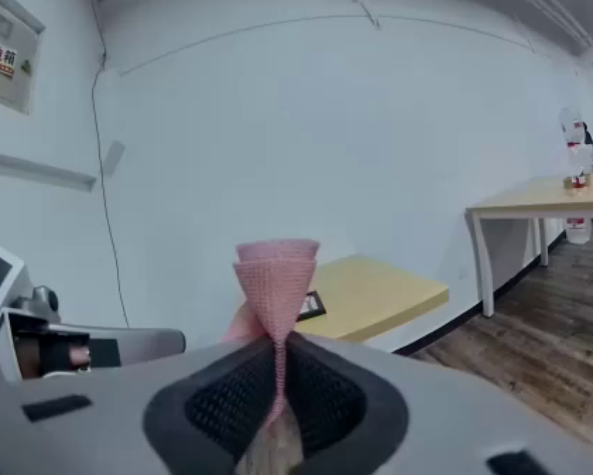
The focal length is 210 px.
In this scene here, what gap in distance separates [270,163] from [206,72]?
65.4 centimetres

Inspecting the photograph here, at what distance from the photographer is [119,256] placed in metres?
0.92

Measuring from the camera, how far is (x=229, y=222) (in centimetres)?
97.2

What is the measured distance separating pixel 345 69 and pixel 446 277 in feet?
4.23

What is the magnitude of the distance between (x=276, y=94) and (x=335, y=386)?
1196mm

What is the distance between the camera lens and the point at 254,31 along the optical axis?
928mm

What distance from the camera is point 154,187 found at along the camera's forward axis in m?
0.93

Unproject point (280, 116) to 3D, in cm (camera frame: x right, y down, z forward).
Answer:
(-7.5, -60.2, 96.8)

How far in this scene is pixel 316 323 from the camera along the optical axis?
51.4 cm

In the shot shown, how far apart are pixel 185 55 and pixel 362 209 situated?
1330 millimetres

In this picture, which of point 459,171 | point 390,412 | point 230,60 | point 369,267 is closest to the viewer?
point 390,412

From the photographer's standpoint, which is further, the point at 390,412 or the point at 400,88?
the point at 400,88

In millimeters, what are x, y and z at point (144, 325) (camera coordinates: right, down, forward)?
(-804, 484, 939)

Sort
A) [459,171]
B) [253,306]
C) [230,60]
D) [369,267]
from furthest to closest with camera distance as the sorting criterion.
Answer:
[459,171]
[230,60]
[369,267]
[253,306]

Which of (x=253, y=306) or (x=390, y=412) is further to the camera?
(x=253, y=306)

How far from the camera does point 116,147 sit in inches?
33.15

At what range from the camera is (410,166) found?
1.04m

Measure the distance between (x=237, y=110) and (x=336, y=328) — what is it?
1048 millimetres

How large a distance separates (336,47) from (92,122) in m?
1.46

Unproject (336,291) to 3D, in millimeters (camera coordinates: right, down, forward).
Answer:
(130, 174, 671)

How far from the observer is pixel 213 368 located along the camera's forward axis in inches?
2.61

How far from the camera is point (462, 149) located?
1064 millimetres

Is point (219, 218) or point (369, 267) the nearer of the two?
point (369, 267)
